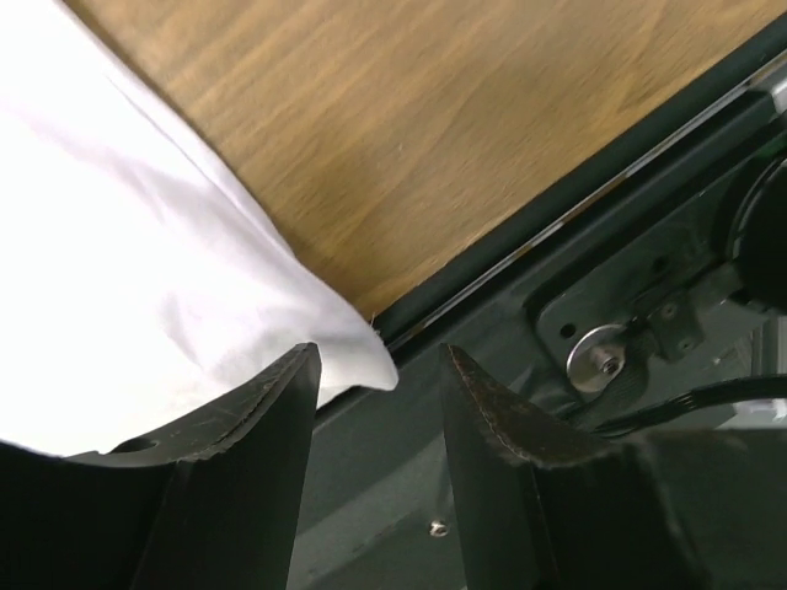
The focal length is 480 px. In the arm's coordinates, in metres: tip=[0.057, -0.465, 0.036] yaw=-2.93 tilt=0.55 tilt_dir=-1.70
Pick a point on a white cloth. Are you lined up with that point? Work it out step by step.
White cloth: at (154, 289)
Where the gripper would land: (370, 332)
Error right in the picture ≈ -0.065 m
Error up in the picture ≈ 0.019 m
Picture right, in the arm's axes = (cos(yaw), sin(yaw)) = (cos(-2.93), sin(-2.93)) = (-0.978, -0.210)
Picture up, in the arm's axes = (-sin(yaw), cos(yaw)) = (0.210, -0.978)
Move = error right × picture right + error up × picture up = -0.065 × (-0.978, -0.210) + 0.019 × (0.210, -0.978) = (0.068, -0.005) m
Goal = tip + move = (0.057, -0.465) + (0.068, -0.005) = (0.125, -0.470) m
Distance to move = √(0.068² + (-0.005)²) = 0.068 m
Lined up (within 0.02 m)? 0.068 ≥ 0.02, so no
